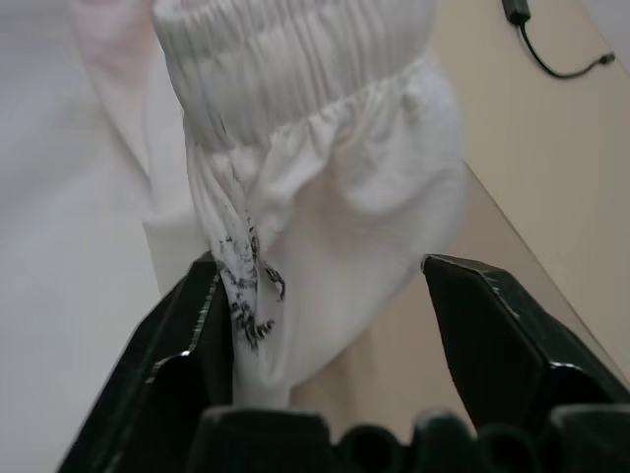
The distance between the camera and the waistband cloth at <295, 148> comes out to 7.7 centimetres.
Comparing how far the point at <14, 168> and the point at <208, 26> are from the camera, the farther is the point at <14, 168>.
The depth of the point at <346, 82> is 7.9 centimetres.
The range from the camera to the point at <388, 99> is 8.4 centimetres.
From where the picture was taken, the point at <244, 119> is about 7.5 centimetres away.
